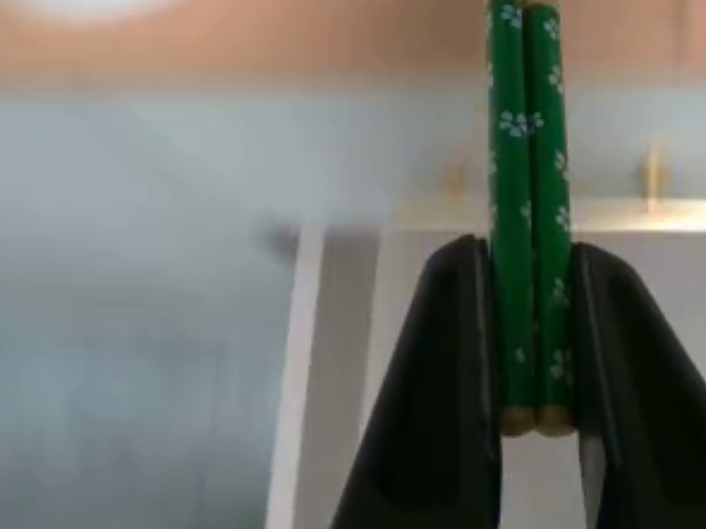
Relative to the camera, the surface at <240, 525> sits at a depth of 1.055 m.
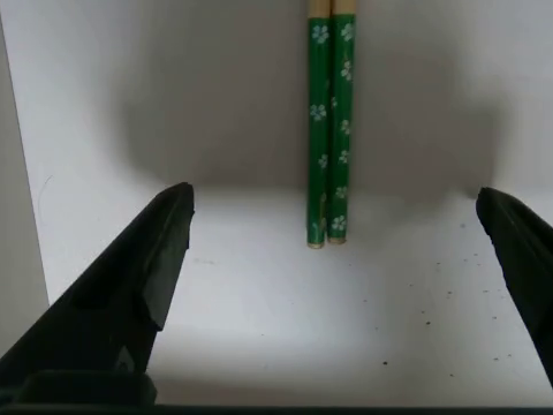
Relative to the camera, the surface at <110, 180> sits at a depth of 0.160 m.
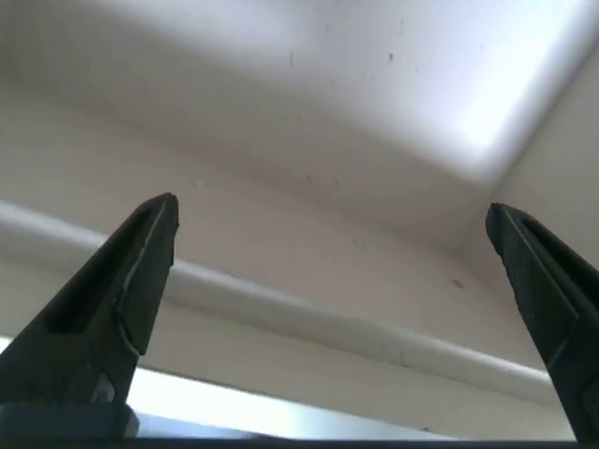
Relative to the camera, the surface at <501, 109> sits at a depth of 0.284 m.
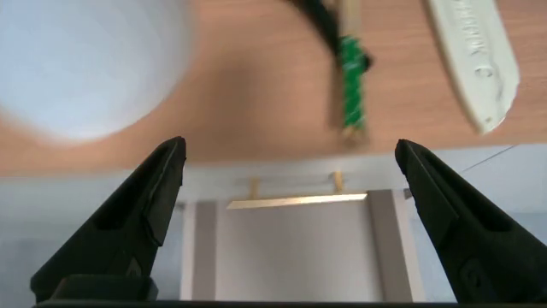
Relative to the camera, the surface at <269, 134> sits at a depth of 0.212 m.
